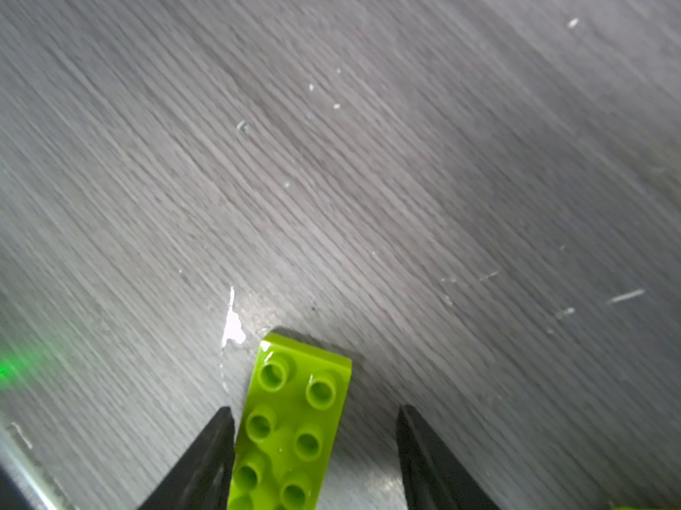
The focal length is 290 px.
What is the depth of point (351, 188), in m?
0.096
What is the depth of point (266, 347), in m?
0.092
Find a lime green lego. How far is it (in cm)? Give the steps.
Location: (299, 379)
Opposite edges: (242, 419), (334, 440)
Span in pixels = sqrt((334 - 242)^2 + (440 - 419)^2) = 94 px
Physical span ≈ 2.9 cm
Depth = focal length * physical span / span in pixels = 290 * 2.9 / 94 = 8.9 cm
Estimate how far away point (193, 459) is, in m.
0.071
